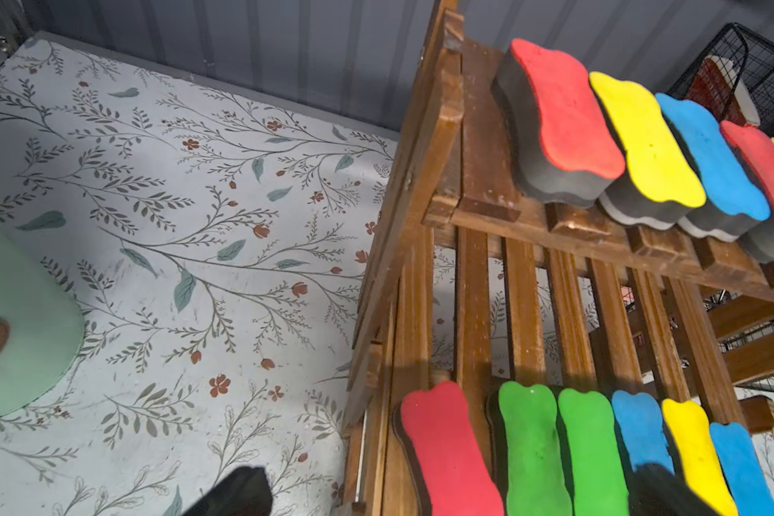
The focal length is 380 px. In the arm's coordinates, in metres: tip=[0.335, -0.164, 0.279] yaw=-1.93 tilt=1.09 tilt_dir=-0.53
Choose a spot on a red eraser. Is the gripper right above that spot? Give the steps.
Red eraser: at (468, 507)
Going straight down, the gripper lands at: (372, 511)
Error right in the picture ≈ 0.042 m
Error up in the picture ≈ 0.001 m
Picture right, in the arm's axes = (cos(yaw), sin(yaw)) = (cos(-1.93), sin(-1.93)) = (-0.352, -0.936)
Picture up, in the arm's axes = (-sin(yaw), cos(yaw)) = (0.936, -0.352)
Move = error right * picture right + error up * picture up = 0.042 * (-0.352, -0.936) + 0.001 * (0.936, -0.352) = (-0.014, -0.040) m
Goal = tip + move = (0.335, -0.164) + (-0.014, -0.040) = (0.321, -0.204) m
Length of the move = sqrt((-0.014)^2 + (-0.040)^2) = 0.042 m
Lined up (within 0.02 m)? 0.042 >= 0.02, so no
